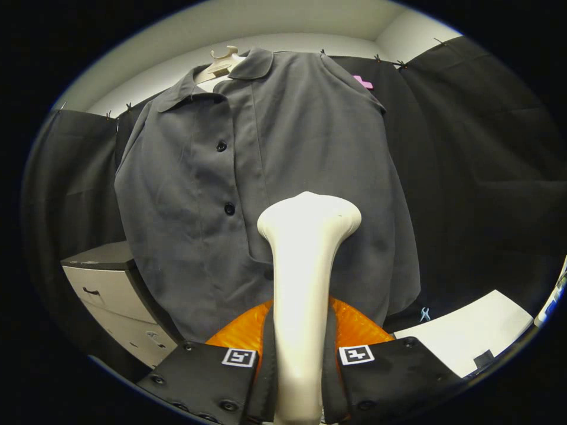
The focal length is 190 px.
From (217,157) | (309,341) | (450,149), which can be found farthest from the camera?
(450,149)

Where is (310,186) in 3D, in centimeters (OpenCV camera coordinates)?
(3.3, -3.7, 23.5)

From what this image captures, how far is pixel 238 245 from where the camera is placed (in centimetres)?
24.3

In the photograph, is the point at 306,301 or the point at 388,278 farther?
the point at 388,278

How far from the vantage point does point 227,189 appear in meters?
0.244

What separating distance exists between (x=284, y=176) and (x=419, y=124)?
1085 millimetres

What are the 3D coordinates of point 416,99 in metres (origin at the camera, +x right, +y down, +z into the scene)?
(0.790, -0.823, 0.770)

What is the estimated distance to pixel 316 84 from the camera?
236 mm

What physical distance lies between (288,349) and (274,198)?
0.193m

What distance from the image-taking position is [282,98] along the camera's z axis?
246mm

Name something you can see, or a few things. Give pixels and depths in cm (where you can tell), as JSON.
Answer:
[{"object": "drawer cabinet", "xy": [111, 289]}, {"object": "grey shirt", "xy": [271, 176], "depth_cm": 24.0}, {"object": "white table", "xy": [466, 331]}, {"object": "white steamer", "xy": [303, 277], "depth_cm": 11.3}, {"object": "hanger", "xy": [221, 62]}]

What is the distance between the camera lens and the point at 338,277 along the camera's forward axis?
21.5cm

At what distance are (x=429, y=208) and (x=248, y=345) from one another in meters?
1.086

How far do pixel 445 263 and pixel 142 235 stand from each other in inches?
48.93

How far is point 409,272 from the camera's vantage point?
0.236 m

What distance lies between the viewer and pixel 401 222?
0.223 meters

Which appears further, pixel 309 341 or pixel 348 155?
pixel 348 155

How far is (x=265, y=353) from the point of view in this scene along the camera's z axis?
67mm
